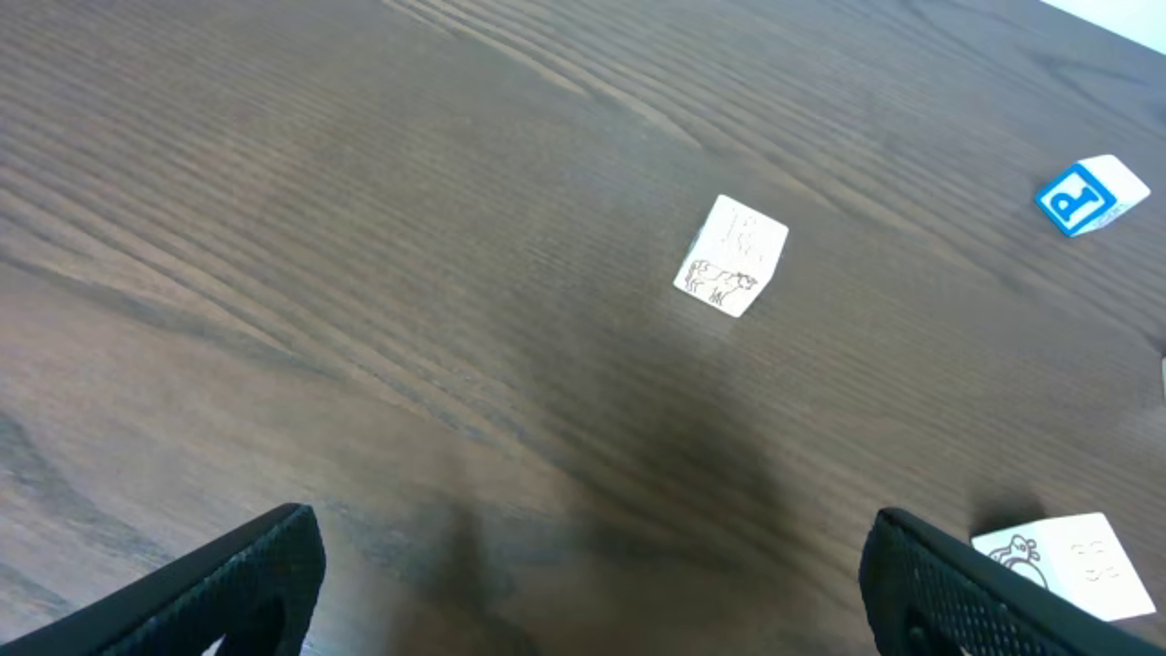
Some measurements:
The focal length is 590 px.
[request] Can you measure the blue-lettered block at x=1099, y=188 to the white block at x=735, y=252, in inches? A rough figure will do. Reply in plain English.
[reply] The distance separating the blue-lettered block at x=1099, y=188 and the white block at x=735, y=252 is roughly 9 inches.
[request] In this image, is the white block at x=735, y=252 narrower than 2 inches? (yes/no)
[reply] yes
